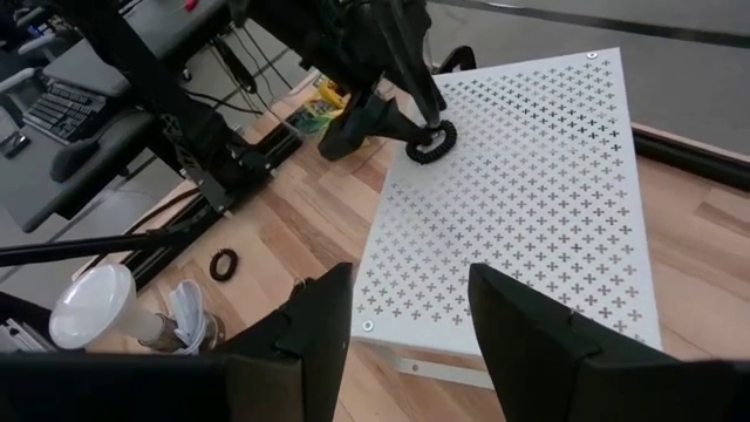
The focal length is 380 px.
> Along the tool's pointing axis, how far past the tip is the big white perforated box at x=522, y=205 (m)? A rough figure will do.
approximately 0.21 metres
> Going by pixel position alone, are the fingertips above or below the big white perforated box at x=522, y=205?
below
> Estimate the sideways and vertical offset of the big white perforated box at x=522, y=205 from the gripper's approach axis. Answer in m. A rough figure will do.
right 0.11 metres; down 0.05 metres
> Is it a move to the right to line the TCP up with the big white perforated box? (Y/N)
Y
